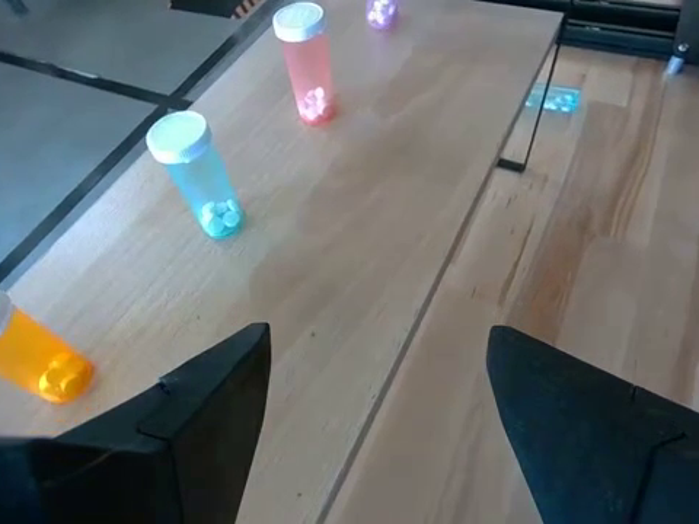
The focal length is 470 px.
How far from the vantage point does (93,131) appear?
1.957m

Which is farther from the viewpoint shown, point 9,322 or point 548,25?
point 548,25

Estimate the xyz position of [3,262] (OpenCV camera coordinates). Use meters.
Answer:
(-1.181, 0.002, 1.585)

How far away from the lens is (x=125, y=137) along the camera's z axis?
191.6cm

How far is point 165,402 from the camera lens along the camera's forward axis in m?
0.067

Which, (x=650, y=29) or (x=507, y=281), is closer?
(x=507, y=281)

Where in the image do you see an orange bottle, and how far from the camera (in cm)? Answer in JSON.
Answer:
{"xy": [8, 347], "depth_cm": 16.7}

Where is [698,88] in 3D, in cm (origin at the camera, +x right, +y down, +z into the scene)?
(35.4, -17.7, 47.8)

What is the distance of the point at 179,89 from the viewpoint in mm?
2117

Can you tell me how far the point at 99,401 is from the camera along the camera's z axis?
0.198 meters

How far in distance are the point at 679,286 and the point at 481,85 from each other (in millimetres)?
224

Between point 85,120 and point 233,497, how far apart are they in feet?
7.629

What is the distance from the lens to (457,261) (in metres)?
0.393

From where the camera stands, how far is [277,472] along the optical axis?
17.4 cm

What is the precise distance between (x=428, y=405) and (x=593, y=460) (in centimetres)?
26.9

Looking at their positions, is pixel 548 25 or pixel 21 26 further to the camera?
pixel 21 26

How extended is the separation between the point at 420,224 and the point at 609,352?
20.1cm

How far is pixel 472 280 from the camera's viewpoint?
0.382 m
